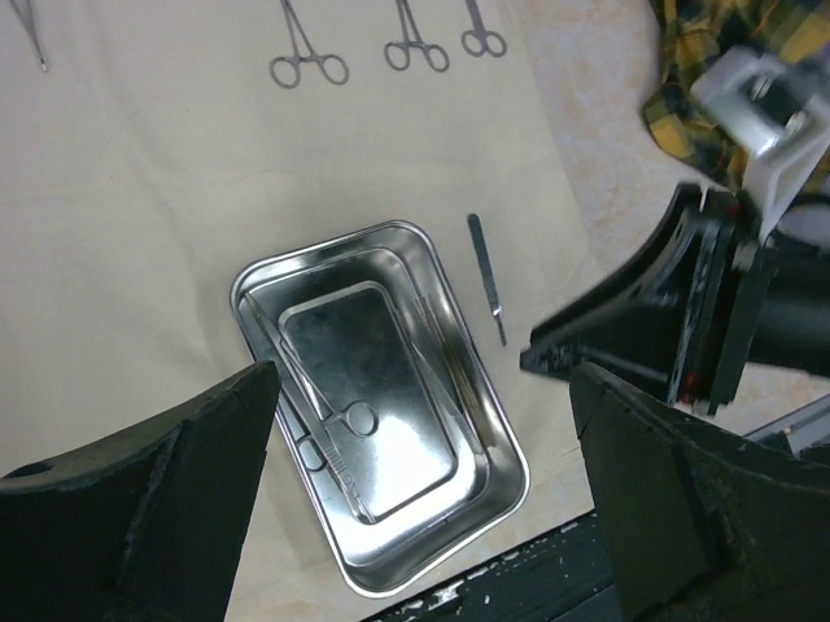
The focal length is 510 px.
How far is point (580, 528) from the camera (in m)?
0.451
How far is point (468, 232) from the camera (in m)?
0.463
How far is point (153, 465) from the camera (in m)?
0.083
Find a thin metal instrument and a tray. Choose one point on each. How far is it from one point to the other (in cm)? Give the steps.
Thin metal instrument: pixel (474, 220), depth ≈ 46.8 cm
Tray: pixel (393, 421), depth ≈ 39.8 cm
Offset across the image ≈ 18.4 cm
Depth offset = 46.8 - 39.8 = 7.0 cm
Straight-line distance = √(offset across the image² + depth offset²) = √(18.4² + 7.0²) = 19.7 cm
